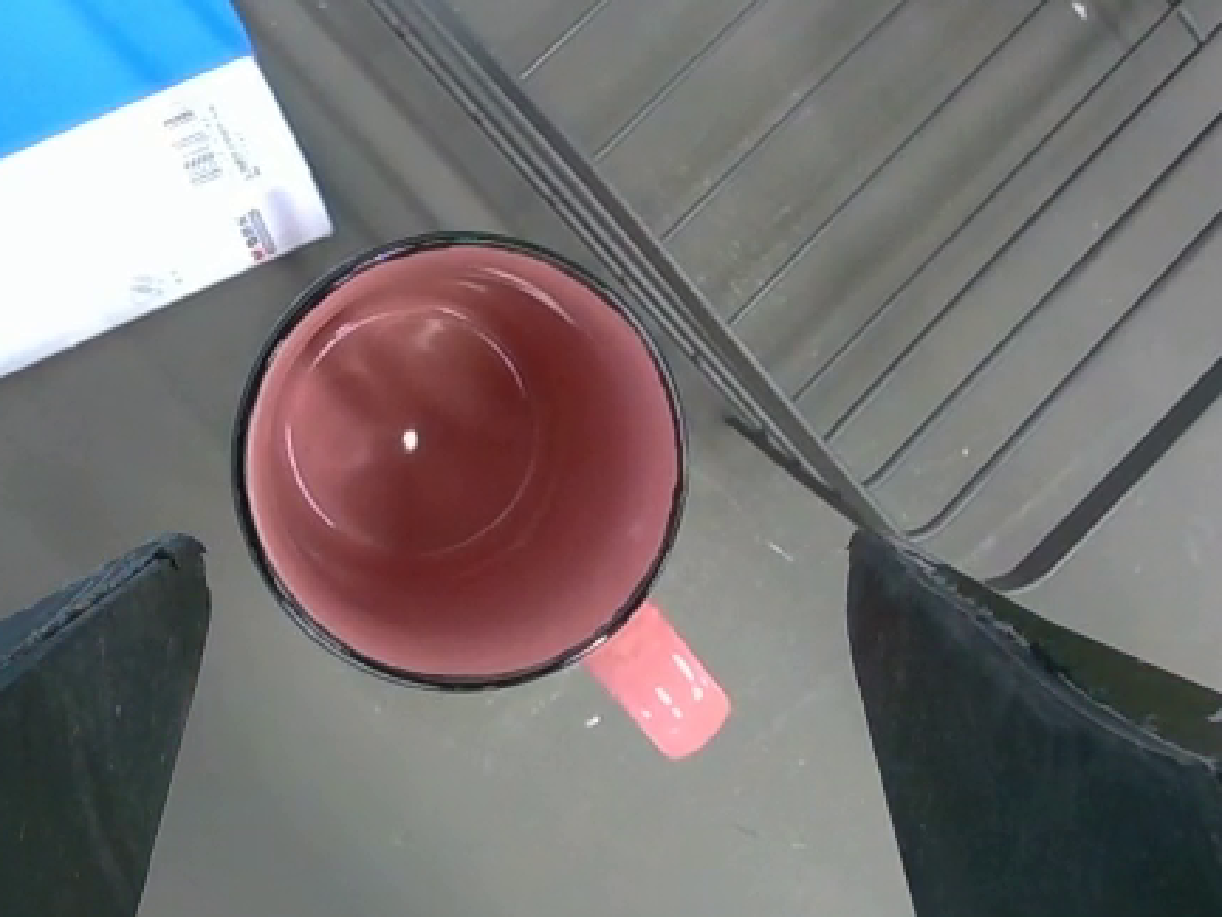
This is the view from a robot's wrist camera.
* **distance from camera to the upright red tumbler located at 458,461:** 31.8 centimetres
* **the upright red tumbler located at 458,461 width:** 8.4 centimetres
